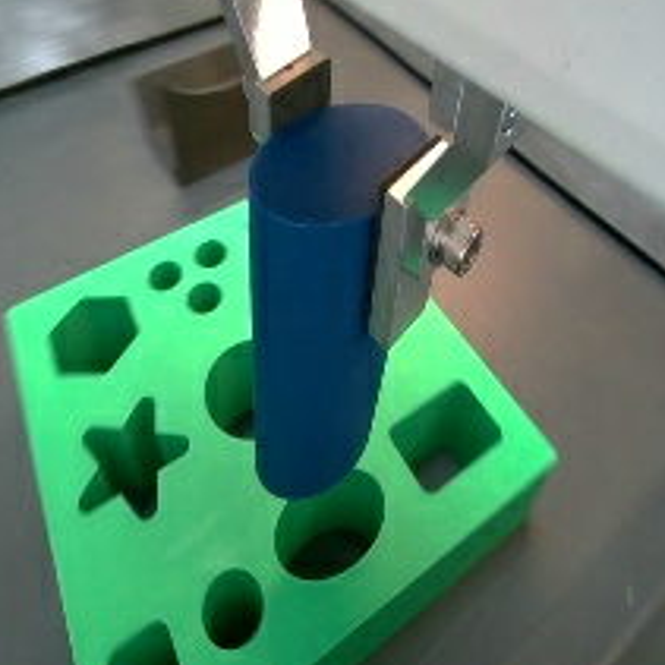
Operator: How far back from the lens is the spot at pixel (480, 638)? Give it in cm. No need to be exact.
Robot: about 25 centimetres
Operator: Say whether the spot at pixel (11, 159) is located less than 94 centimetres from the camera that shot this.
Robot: yes
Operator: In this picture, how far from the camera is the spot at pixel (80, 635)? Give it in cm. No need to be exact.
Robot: about 20 centimetres
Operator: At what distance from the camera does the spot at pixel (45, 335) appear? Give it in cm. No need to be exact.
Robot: about 28 centimetres
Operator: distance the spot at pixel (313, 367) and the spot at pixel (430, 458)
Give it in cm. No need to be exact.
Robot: about 18 centimetres
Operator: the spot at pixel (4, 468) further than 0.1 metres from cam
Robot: yes
